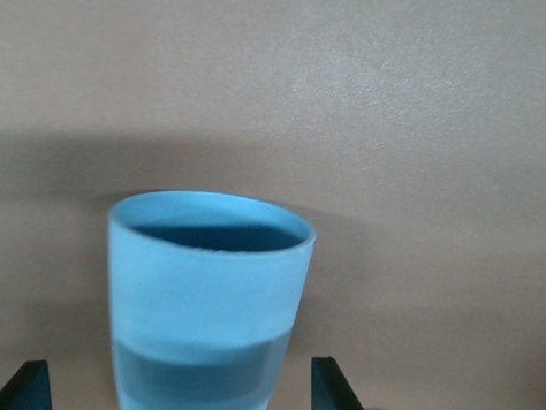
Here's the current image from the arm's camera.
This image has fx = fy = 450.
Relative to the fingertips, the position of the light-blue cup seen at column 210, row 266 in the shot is higher.
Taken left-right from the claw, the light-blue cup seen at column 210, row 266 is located 10 millimeters right.
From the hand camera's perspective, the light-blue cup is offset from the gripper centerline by 42 millimeters up.
